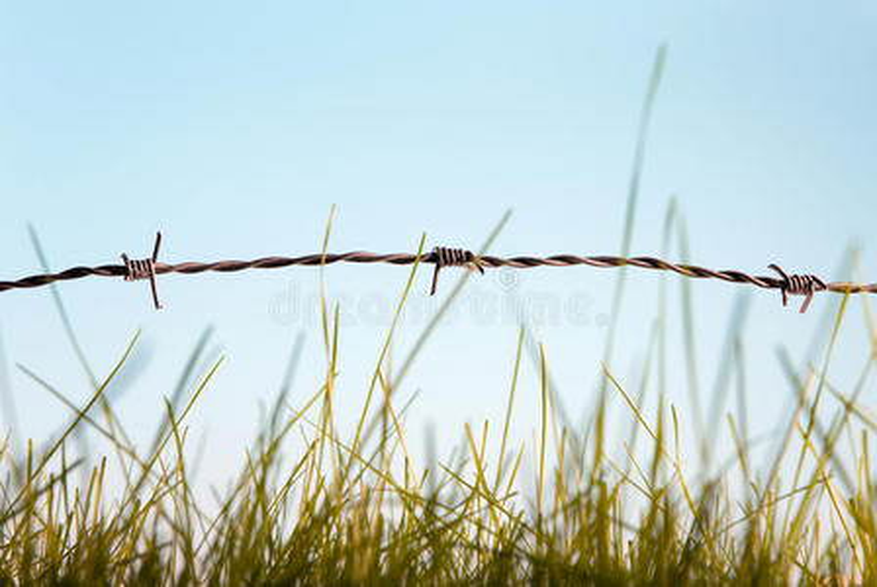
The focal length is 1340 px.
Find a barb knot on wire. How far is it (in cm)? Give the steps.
Pixel: (143, 269)
Endpoints: (155, 233), (155, 308)
Span in pixels = 308 - 233 = 75 px
Real span ≈ 3.0 cm
Depth = focal length × real span / span in pixels = 1340 × 3.0 / 75 = 53.6 cm
